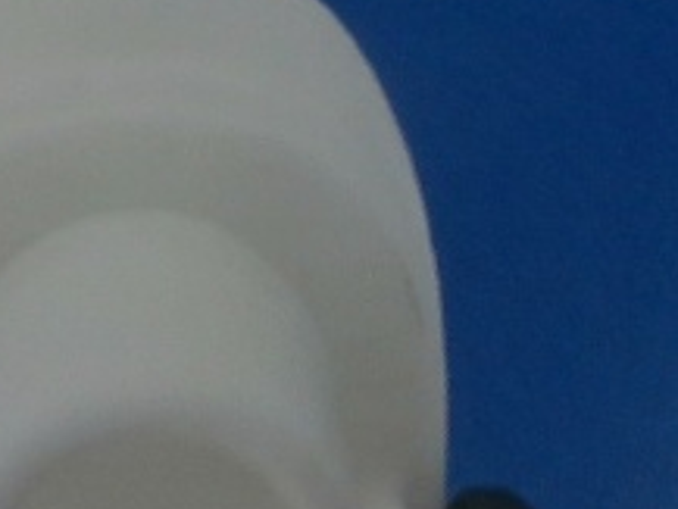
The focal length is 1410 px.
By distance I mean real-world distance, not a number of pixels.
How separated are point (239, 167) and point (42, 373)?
3.9 centimetres

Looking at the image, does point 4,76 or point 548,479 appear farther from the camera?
point 548,479

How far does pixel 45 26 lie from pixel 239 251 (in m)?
0.035

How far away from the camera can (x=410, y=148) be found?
6.78 inches

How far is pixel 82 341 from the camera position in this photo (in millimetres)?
140

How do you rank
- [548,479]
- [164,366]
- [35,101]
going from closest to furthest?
[164,366] → [35,101] → [548,479]

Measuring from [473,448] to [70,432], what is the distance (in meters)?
0.063

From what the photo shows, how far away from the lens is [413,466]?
17.9cm

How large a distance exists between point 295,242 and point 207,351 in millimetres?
30

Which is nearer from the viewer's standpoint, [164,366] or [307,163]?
[164,366]

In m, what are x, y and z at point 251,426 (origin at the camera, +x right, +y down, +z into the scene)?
(-0.008, 0.017, 0.137)

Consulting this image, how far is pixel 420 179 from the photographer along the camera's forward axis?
6.81 inches

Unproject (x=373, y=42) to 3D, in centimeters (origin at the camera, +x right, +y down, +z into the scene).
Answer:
(0.4, -2.5, 17.0)

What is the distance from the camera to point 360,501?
167 mm

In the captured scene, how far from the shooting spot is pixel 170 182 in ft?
0.525

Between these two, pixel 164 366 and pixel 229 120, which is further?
pixel 229 120

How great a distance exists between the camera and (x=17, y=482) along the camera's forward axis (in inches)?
5.15

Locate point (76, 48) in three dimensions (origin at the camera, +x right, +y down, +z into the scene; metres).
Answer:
(-0.030, -0.024, 0.163)

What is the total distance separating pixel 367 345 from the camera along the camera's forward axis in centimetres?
17.5

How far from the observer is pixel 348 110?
170mm

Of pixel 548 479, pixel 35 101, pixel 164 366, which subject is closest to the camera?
pixel 164 366
